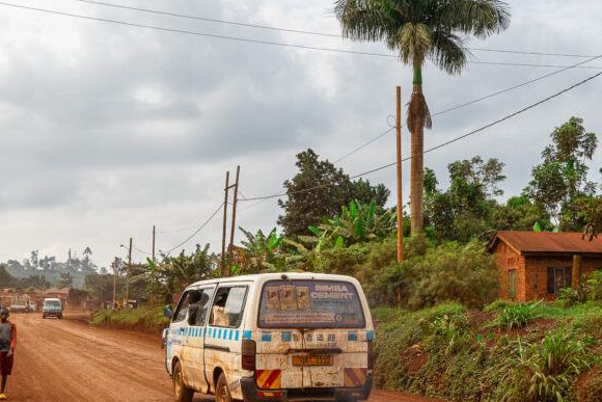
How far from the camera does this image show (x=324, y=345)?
31.4 feet

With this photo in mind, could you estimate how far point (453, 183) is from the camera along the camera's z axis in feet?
128

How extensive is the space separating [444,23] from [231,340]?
830 inches

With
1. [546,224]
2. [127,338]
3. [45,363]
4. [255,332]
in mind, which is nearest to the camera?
[255,332]

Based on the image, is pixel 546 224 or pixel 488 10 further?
pixel 546 224

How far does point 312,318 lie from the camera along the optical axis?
971 cm

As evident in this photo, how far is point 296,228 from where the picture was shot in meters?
53.9

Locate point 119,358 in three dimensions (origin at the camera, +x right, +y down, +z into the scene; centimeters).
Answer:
(-537, 471, 2128)

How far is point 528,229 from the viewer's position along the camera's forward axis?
129 feet

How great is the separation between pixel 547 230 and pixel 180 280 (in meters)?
22.0

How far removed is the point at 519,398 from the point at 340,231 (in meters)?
19.4

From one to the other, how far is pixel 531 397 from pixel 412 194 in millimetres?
16094

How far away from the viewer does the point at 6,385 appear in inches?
585

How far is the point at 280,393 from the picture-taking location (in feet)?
30.6

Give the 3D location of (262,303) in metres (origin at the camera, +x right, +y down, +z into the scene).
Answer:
(-0.52, 1.40, 9.58)

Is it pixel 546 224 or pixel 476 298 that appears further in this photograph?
pixel 546 224

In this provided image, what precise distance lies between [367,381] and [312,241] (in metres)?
23.7

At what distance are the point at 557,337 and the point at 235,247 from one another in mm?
26092

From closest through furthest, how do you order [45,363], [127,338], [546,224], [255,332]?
1. [255,332]
2. [45,363]
3. [127,338]
4. [546,224]

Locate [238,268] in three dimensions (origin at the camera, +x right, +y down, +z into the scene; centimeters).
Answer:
(-295, 322, 3374)

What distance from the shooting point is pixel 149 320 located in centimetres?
4102

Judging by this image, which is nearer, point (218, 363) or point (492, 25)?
point (218, 363)

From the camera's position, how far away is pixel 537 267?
3132cm
